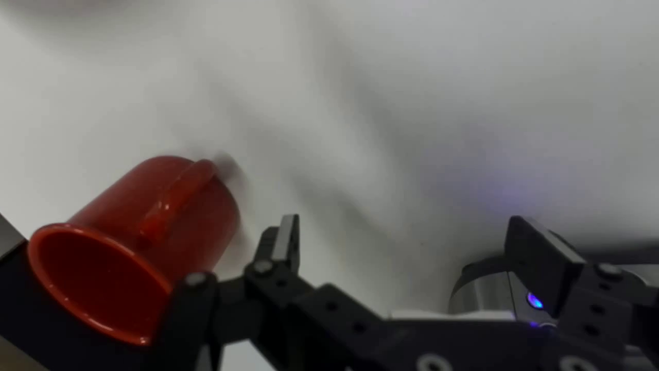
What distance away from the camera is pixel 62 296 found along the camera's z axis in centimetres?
22.5

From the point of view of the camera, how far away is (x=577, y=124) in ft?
0.56

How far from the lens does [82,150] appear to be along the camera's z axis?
0.27 meters

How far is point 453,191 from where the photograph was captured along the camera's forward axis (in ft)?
0.67

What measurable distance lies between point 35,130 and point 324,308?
11.04 inches

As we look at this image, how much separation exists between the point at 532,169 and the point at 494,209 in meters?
0.03

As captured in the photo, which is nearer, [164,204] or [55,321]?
[164,204]

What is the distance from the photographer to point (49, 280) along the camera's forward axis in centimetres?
21.9

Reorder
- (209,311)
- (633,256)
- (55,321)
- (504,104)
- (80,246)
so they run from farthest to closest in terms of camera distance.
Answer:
(55,321)
(80,246)
(633,256)
(504,104)
(209,311)

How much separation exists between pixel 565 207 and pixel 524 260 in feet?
0.22

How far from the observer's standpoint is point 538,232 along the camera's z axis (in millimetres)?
141

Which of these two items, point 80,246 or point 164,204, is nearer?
point 164,204

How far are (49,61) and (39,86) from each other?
0.99 inches

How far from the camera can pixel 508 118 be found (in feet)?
0.58

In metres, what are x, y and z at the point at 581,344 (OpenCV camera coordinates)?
(0.049, 0.031, 0.075)

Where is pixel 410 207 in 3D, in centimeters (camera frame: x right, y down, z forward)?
(4.5, 1.2, 21.8)

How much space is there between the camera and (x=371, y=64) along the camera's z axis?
0.18 m

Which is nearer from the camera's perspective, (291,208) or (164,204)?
(164,204)

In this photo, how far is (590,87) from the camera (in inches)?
6.28

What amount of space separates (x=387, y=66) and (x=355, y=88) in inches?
0.76

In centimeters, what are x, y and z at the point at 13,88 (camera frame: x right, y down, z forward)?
(-21.0, -6.5, 24.9)

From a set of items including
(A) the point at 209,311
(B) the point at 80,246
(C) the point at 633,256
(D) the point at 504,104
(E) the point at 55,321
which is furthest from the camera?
(E) the point at 55,321

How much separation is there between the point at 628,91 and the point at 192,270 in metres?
0.22
